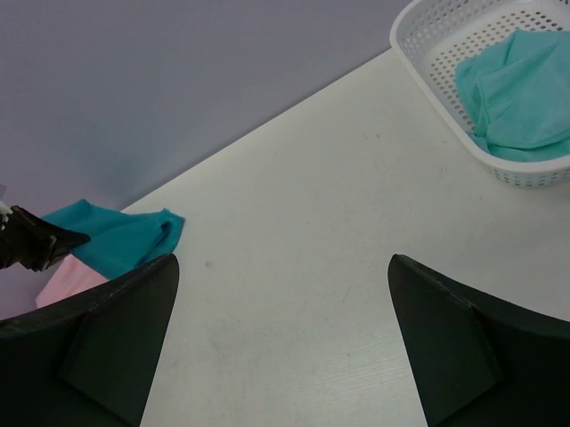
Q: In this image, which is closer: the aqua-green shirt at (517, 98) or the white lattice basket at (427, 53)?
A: The aqua-green shirt
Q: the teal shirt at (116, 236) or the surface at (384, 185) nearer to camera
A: The surface at (384, 185)
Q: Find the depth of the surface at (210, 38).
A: 56.0cm
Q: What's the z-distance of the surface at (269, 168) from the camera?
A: 65.5cm
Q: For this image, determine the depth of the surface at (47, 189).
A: 77.1cm
